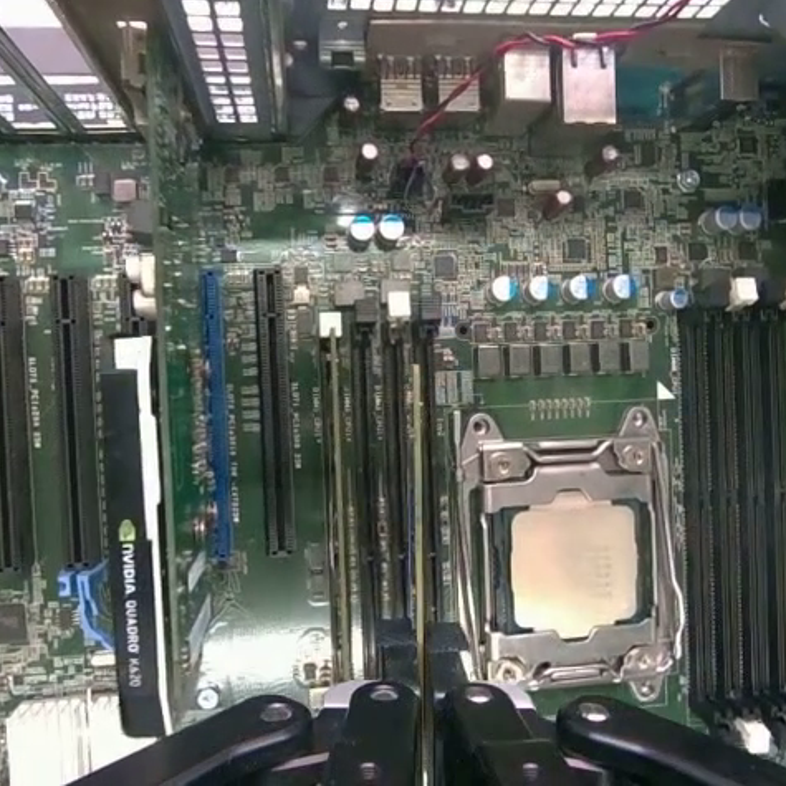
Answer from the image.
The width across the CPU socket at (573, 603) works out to 8 centimetres.
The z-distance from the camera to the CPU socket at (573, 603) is 22 centimetres.
